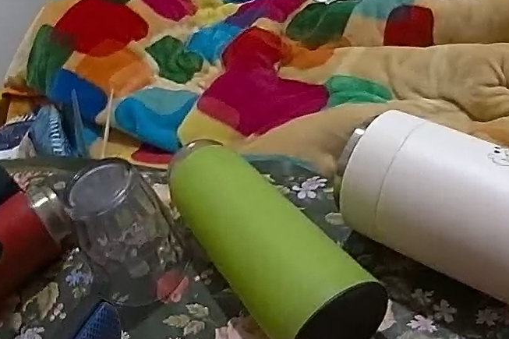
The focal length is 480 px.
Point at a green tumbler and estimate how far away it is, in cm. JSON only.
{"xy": [308, 295], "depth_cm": 22.8}
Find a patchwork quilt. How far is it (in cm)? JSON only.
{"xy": [169, 49], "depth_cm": 79.7}
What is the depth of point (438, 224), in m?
0.25
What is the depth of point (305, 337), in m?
0.23
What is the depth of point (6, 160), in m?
0.68
